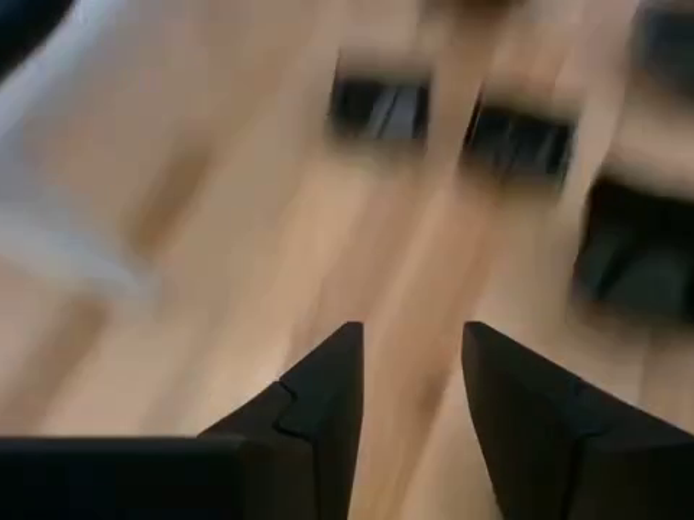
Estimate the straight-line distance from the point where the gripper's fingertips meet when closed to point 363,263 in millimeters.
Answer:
146

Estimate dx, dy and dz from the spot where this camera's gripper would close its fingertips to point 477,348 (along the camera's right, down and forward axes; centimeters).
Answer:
(0.9, -0.3, -1.8)

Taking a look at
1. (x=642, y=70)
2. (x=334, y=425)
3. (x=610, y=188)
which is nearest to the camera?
(x=334, y=425)

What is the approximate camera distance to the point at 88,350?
243 millimetres

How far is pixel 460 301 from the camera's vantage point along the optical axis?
24.2 cm

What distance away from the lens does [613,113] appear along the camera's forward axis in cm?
28.2

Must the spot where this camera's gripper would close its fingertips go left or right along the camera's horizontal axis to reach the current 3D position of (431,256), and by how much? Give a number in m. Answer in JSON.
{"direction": "right", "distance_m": 0.030}

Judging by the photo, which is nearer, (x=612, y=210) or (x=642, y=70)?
(x=612, y=210)

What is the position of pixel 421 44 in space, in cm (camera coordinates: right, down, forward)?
(5.0, -14.5, 31.2)

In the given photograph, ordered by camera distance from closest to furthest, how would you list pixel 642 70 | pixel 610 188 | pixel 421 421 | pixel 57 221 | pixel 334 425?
pixel 334 425 < pixel 421 421 < pixel 610 188 < pixel 57 221 < pixel 642 70

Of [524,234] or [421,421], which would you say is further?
[524,234]

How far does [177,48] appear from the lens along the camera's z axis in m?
0.321

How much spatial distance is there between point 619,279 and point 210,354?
8.20 inches

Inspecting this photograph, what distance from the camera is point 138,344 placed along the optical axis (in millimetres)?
243

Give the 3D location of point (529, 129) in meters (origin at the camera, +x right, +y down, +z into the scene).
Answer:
(0.112, -0.080, 0.279)

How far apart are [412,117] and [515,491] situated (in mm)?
247

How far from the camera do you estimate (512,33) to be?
31.2 cm

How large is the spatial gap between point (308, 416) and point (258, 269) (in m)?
0.197

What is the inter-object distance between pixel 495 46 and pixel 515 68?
0.87 inches

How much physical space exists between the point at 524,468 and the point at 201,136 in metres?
0.271

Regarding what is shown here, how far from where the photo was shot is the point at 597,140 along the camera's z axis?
0.903 ft

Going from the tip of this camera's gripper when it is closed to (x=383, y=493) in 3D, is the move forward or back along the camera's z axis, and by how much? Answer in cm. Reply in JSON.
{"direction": "forward", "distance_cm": 10.0}

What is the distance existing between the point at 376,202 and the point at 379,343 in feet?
0.265

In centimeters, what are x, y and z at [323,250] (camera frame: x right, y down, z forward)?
(-1.3, -0.5, 25.7)

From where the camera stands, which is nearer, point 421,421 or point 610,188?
point 421,421

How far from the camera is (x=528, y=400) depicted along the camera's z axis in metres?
0.070

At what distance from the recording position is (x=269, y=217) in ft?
0.877
